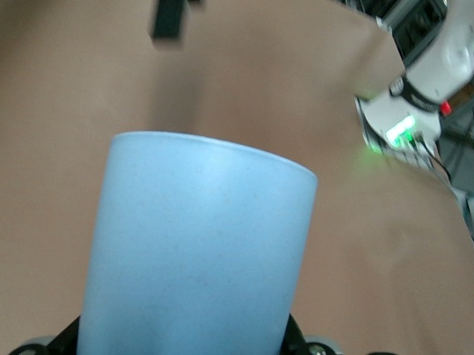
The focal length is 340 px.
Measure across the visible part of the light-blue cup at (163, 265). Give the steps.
Actual size: about 6.6 cm
Edges: (92, 253), (293, 289)
Size in pixels = sqrt((293 - 92)^2 + (289 - 253)^2) = 204 px
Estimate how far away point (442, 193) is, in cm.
86.6
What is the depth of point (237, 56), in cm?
88.2
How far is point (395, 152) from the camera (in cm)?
89.5
